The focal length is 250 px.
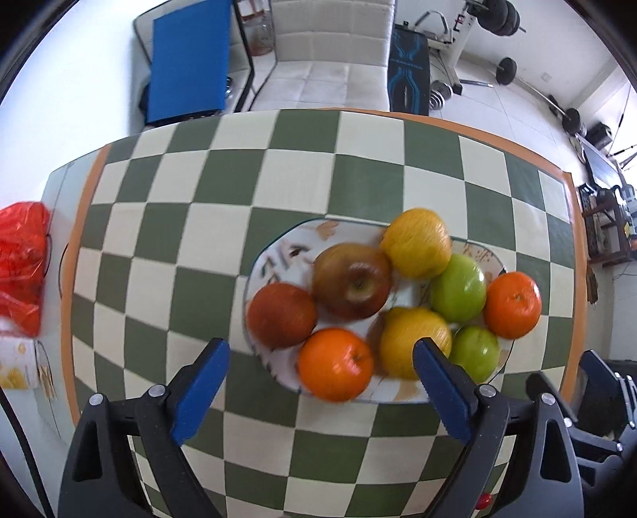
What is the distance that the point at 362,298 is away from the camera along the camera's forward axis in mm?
169

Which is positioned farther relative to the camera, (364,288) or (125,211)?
(125,211)

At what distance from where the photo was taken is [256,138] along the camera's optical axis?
256 mm

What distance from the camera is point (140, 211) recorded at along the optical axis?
251 millimetres

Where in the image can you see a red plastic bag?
(22, 271)

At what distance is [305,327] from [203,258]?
14.1cm

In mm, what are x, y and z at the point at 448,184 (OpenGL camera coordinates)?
(148, 100, -241)

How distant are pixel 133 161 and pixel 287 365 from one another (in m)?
0.364

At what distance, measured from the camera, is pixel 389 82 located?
922mm

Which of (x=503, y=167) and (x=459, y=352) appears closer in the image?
(x=459, y=352)

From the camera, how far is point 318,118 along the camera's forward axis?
0.257 metres

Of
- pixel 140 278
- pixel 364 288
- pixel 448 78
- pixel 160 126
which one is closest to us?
pixel 364 288

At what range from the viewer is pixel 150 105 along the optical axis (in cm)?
52.4

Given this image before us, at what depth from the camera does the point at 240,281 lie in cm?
23.5

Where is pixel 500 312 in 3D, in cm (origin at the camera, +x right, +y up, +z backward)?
(15.4, -3.5, -16.5)

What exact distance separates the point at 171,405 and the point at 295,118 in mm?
305

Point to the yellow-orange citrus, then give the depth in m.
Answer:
[416,243], 0.162 m

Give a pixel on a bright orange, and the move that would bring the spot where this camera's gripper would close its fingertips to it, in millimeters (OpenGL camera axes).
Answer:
(512, 305), offset (164, 5, -28)

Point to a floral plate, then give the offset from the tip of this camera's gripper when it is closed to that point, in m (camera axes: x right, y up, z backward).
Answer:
[279,249], offset (-0.036, 0.053, -0.083)

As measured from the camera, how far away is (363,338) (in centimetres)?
21.6

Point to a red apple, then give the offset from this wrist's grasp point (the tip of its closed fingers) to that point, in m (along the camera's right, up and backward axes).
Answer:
(352, 281), offset (0.023, 0.027, -0.038)

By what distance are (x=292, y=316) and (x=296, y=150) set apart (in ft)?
0.613
